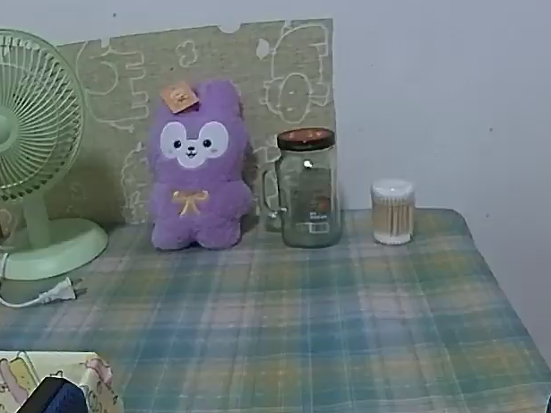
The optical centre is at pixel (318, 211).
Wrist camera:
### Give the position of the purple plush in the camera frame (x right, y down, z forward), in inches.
(-5.9, -4.1, 27.2)

